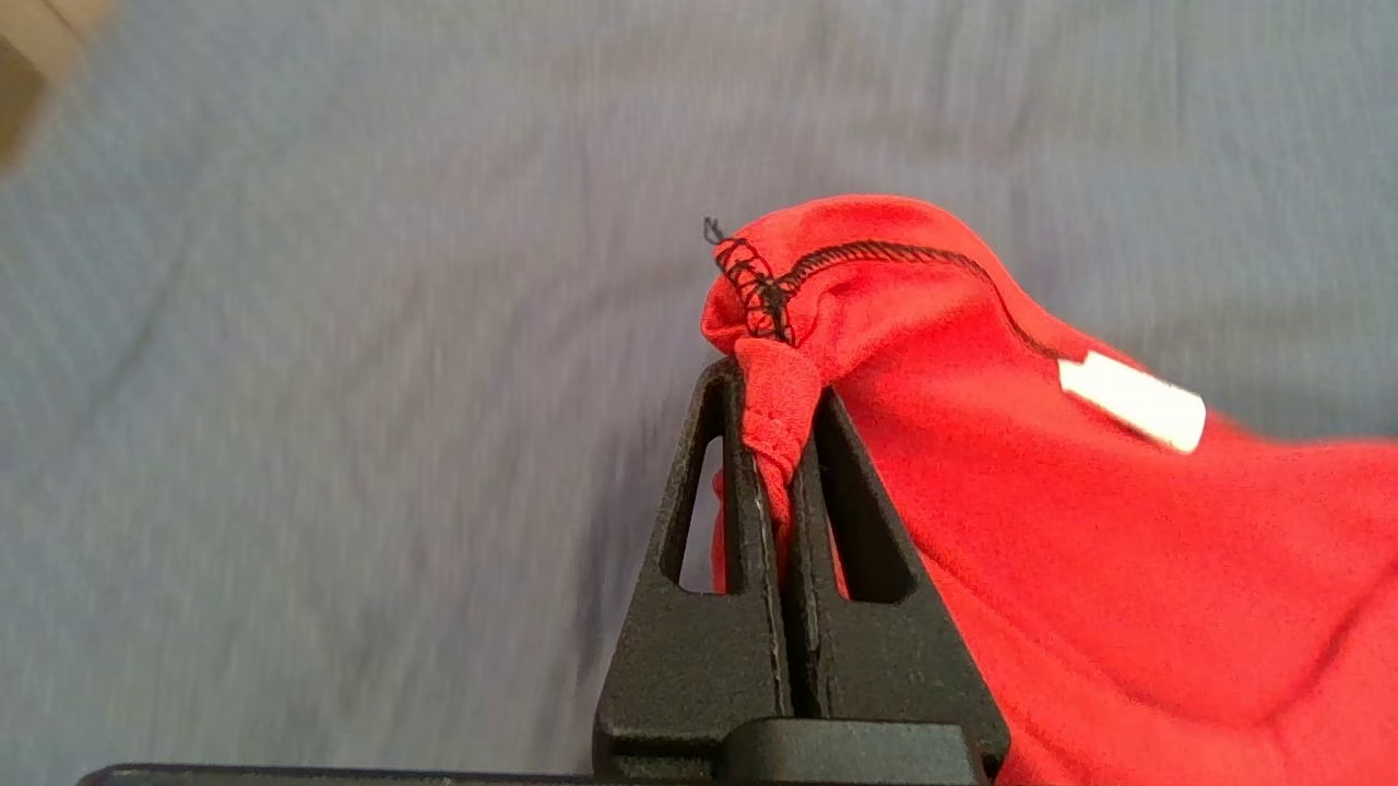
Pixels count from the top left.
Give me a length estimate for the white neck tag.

33 mm end to end.

